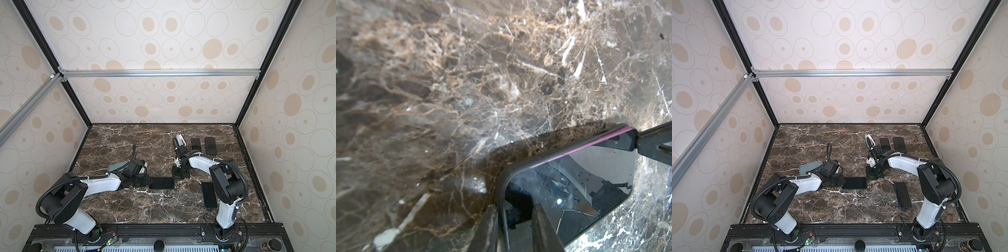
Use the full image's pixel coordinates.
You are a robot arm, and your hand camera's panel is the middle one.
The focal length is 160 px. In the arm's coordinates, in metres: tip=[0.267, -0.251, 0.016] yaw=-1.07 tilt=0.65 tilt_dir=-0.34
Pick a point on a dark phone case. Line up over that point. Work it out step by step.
Dark phone case: pixel (502, 178)
Going straight down, the gripper lands at: (513, 215)
Error right in the picture ≈ -0.008 m
Error up in the picture ≈ 0.023 m
Picture right, in the arm's axes = (cos(yaw), sin(yaw)) = (cos(-1.07), sin(-1.07)) = (0.480, -0.877)
Picture up, in the arm's axes = (-sin(yaw), cos(yaw)) = (0.877, 0.480)
Move = error right × picture right + error up × picture up = -0.008 × (0.480, -0.877) + 0.023 × (0.877, 0.480) = (0.016, 0.018) m
Goal = tip + move = (0.267, -0.251) + (0.016, 0.018) = (0.283, -0.233) m
Distance to move = √(0.016² + 0.018²) = 0.024 m
Lined up before the move (within 0.02 m)? 0.024 ≥ 0.02, so no
